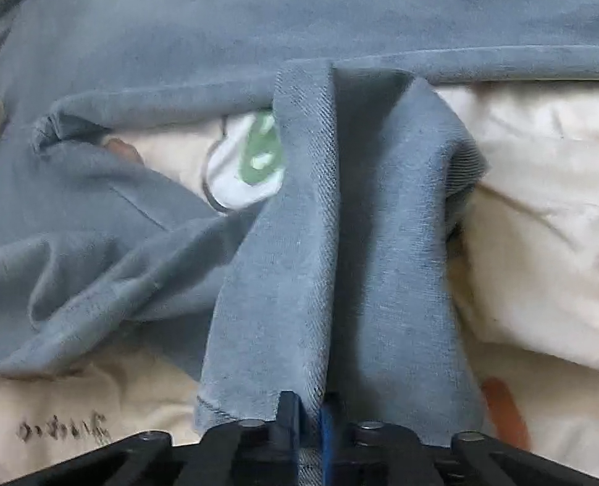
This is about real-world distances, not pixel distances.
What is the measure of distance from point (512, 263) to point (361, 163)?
82 millimetres

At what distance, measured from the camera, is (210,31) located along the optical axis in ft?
0.969

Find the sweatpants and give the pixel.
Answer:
(335, 259)

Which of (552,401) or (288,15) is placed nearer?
(552,401)

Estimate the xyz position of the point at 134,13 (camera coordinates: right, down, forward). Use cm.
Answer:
(-14.5, -20.5, 34.9)

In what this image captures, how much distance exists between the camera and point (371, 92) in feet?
0.514

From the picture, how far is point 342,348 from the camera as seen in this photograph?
139 millimetres

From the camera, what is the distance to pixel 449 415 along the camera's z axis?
0.418 ft

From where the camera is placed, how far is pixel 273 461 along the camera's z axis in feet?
0.311

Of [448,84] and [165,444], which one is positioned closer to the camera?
[165,444]

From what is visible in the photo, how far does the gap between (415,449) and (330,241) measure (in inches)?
2.52

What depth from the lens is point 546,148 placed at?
0.608 feet

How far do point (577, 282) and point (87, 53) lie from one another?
41.6 cm

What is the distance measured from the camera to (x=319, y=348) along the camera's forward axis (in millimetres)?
127

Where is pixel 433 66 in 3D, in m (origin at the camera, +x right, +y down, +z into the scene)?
(0.067, -0.092, 0.216)

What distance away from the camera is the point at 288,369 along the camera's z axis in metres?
0.134

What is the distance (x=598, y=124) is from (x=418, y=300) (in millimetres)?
138

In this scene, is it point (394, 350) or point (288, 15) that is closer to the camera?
point (394, 350)
